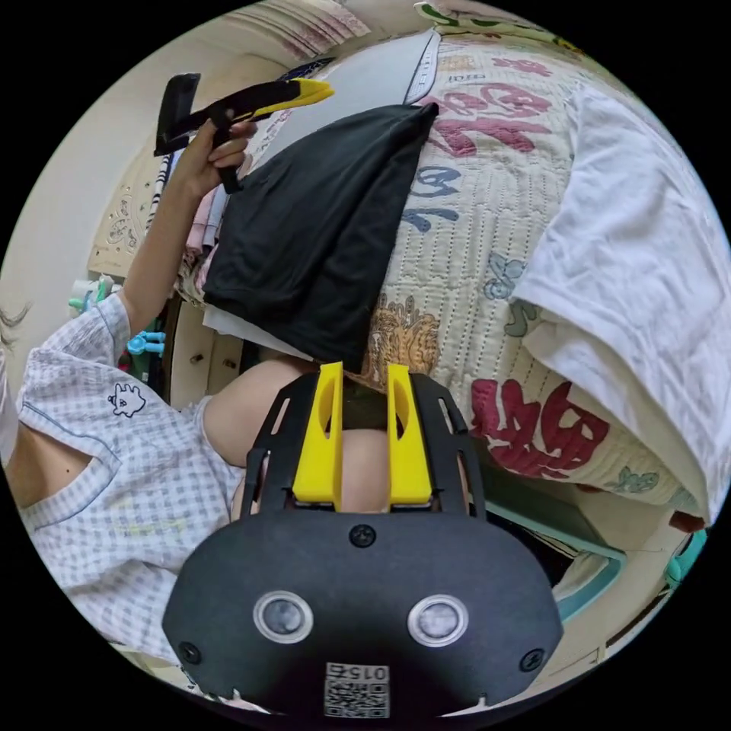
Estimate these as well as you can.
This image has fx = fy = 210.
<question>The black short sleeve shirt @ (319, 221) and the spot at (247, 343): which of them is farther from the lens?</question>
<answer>the spot at (247, 343)</answer>
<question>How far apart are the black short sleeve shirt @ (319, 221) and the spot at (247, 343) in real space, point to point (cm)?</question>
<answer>107.7cm</answer>
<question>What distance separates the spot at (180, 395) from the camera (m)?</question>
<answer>0.832m</answer>
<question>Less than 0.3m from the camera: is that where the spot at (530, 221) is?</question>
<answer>yes</answer>
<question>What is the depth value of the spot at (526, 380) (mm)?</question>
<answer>143mm</answer>
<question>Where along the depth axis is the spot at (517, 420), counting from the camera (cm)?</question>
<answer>15.2cm</answer>
